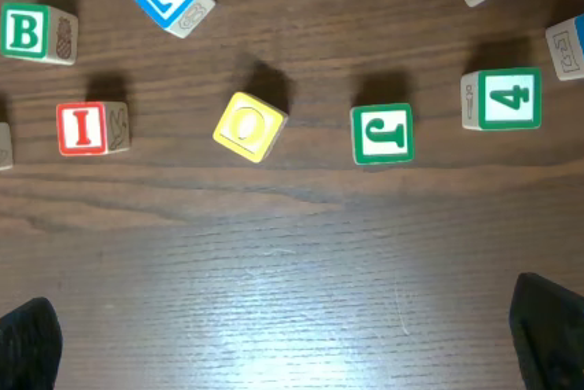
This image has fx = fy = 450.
Input: 240mm forward along the gripper axis — would that still leave it short of the green-faced cube seen at (x=502, y=96)?
A. Yes
B. No
Output: B
Input: From the wrist camera's point of view, how high or low is the green-faced cube seen at (x=502, y=96) relative to the gripper's aim? I need it in mm.
Output: up 9mm
Input: Measure the gap from the fingertips to the yellow-faced cube seen at (x=252, y=121).
A. 340mm
B. 155mm
Output: B
